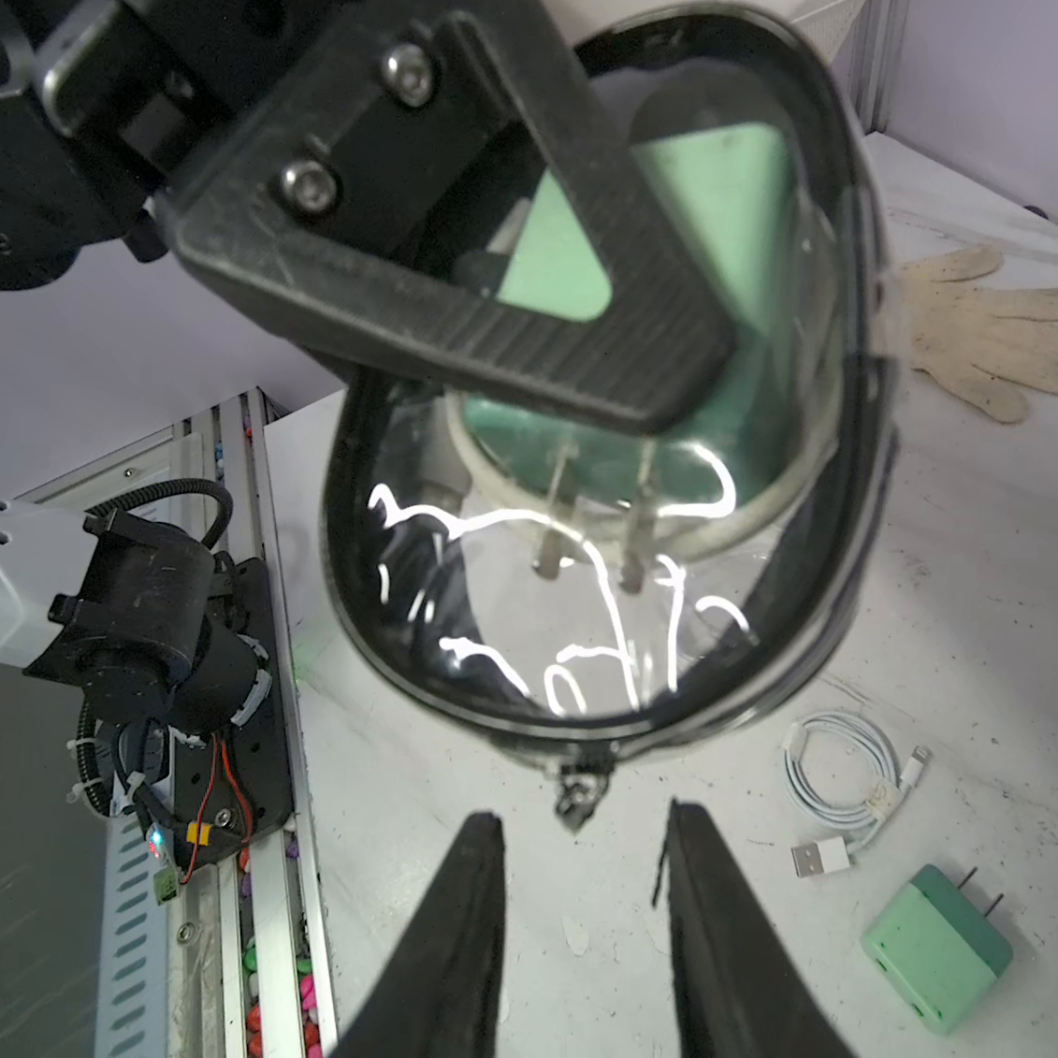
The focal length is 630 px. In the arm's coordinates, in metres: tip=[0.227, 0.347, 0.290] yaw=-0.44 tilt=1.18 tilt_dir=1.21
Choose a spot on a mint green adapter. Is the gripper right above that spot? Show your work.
Mint green adapter: at (710, 187)
Where the gripper would land: (580, 843)
Offset right in the picture ≈ 0.028 m
Offset up in the picture ≈ 0.058 m
Picture right, in the arm's axes = (cos(yaw), sin(yaw)) = (cos(-0.44), sin(-0.44)) = (0.905, -0.426)
Picture up, in the arm's axes = (-sin(yaw), cos(yaw)) = (0.426, 0.905)
Move = offset right × picture right + offset up × picture up = 0.028 × (0.905, -0.426) + 0.058 × (0.426, 0.905) = (0.050, 0.041) m
Target = tip + move = (0.227, 0.347) + (0.050, 0.041) = (0.277, 0.388) m
Length of the move = √(0.050² + 0.041²) = 0.065 m
Lined up (within 0.02 m)? 0.065 ≥ 0.02, so no
